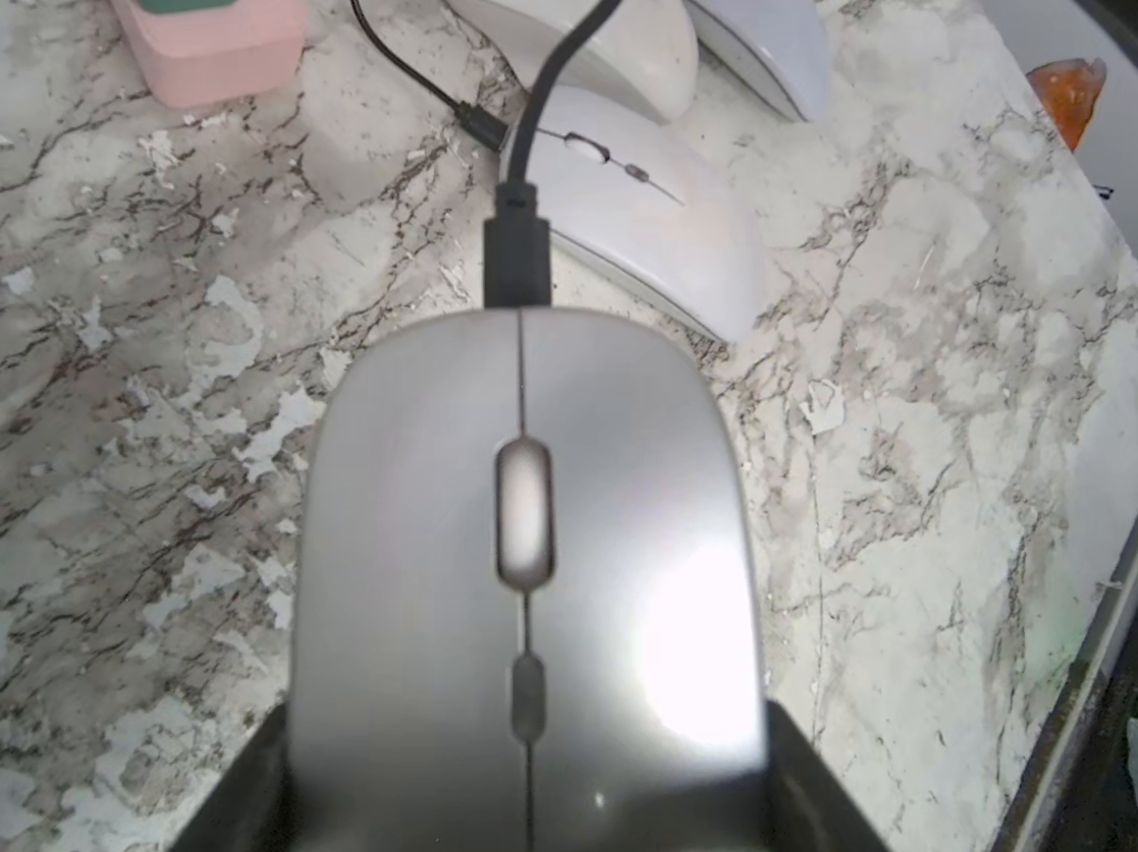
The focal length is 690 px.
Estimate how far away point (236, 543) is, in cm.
17.5
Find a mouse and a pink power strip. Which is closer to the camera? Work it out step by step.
Mouse: at (530, 756), depth ≈ 6.9 cm
Pink power strip: at (210, 53), depth ≈ 17.7 cm
Depths: 6.9 < 17.7
Answer: mouse
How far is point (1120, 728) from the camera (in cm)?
28.8
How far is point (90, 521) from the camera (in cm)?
16.3
